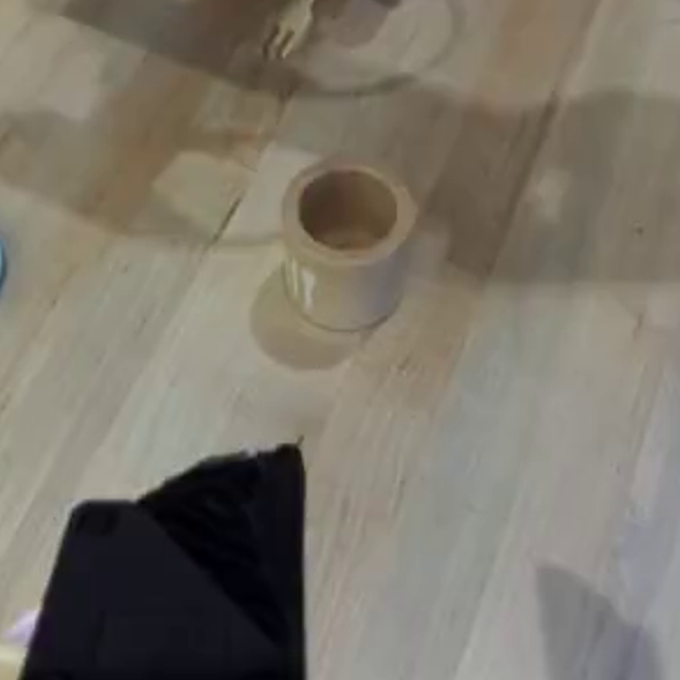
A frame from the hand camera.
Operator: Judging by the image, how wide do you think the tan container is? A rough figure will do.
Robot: Approximately 56 mm
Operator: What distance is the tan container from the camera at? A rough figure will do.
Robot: Approximately 387 mm
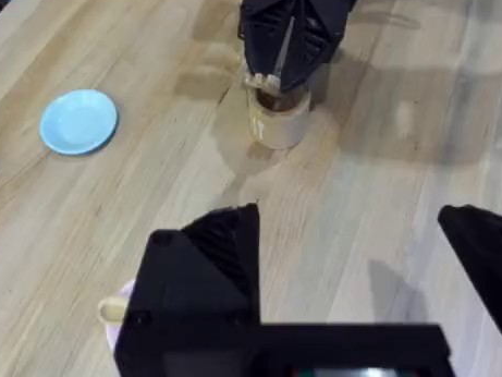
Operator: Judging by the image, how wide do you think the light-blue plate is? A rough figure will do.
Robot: Approximately 80 mm
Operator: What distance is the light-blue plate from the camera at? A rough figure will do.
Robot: Approximately 425 mm
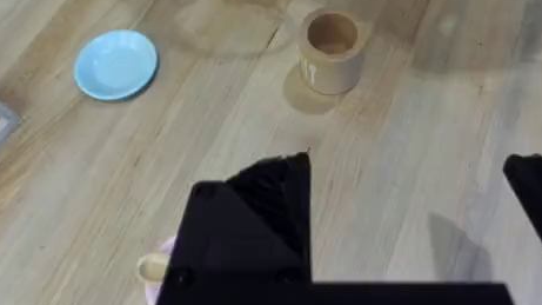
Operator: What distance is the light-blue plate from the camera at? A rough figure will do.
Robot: Approximately 424 mm
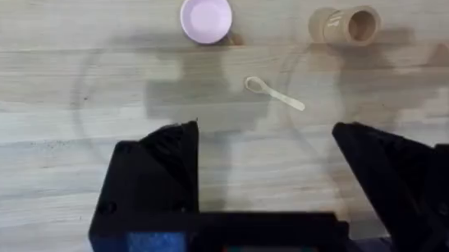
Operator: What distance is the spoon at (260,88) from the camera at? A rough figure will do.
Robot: Approximately 487 mm
